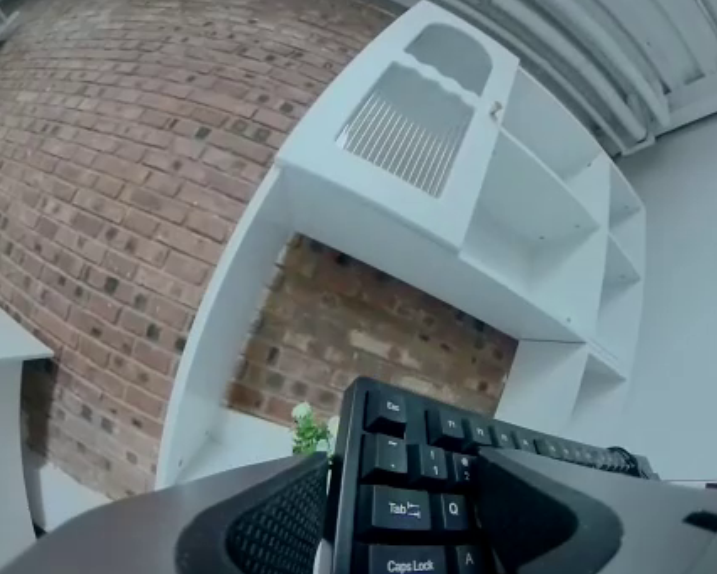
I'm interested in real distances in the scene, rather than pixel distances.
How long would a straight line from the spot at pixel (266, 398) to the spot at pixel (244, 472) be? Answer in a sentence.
The distance is about 56.3 centimeters.
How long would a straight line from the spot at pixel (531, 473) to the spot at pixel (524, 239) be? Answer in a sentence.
The distance is about 80.4 centimeters.
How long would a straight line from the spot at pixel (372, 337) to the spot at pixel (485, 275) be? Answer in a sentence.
The distance is about 34.1 centimeters.
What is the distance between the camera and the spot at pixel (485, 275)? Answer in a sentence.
It's roughly 38.3 centimeters from the lens.
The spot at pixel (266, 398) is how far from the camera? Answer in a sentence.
I'd say 56.8 centimeters.
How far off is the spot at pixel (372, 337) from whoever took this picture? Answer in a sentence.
The camera is 63.6 centimeters from the spot at pixel (372, 337).
